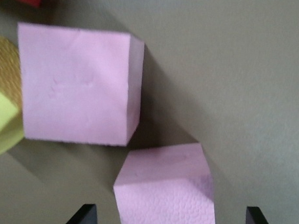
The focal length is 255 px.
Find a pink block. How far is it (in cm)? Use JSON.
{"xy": [167, 202], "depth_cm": 15.3}
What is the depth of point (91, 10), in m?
0.184
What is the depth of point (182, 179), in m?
0.150
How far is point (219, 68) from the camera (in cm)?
19.9
